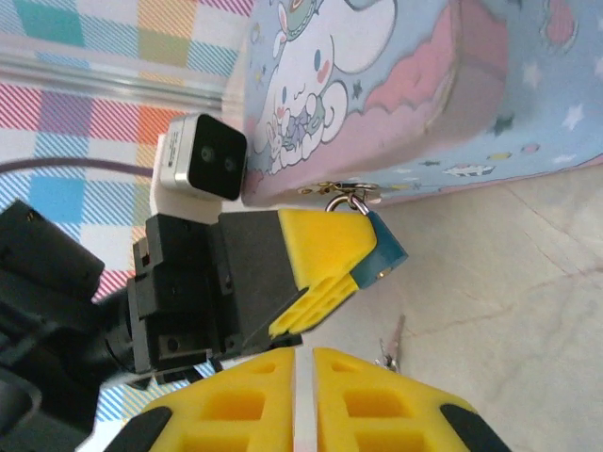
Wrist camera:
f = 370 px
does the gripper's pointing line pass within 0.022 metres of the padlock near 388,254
No

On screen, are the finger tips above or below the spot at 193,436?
Above

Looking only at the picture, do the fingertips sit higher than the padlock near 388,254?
No

